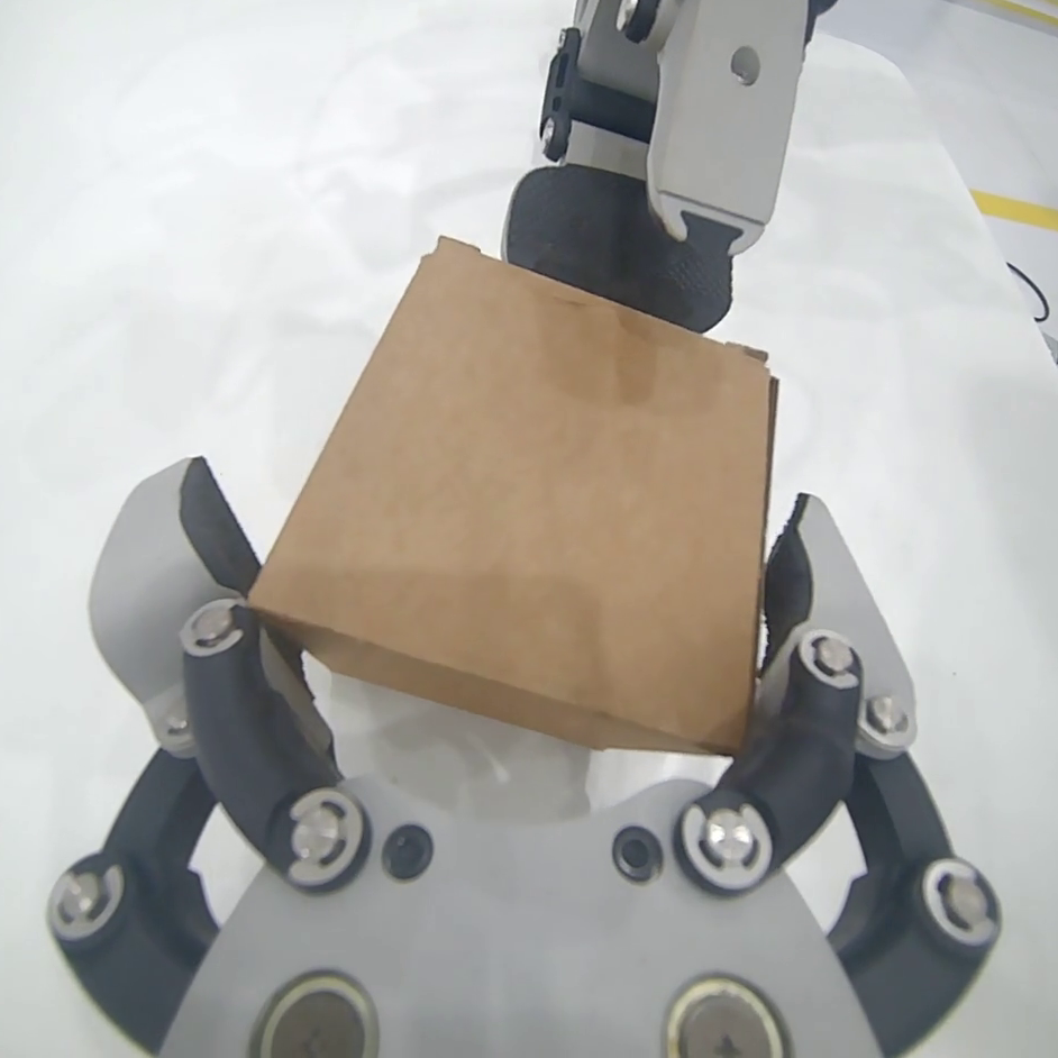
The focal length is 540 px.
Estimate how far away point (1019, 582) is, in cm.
20.2
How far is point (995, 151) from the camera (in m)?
1.498
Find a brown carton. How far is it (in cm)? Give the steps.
Position in the image: (523, 528)
Edge pixels: (333, 432), (759, 591)
Size in pixels = sqrt((759 - 333)**2 + (591 - 432)**2) = 455 px
Actual size ~ 7.9 cm
Distance from the camera = focal length * actual size / size in pixels = 540 * 7.9 / 455 = 9.4 cm
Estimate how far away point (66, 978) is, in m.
0.109
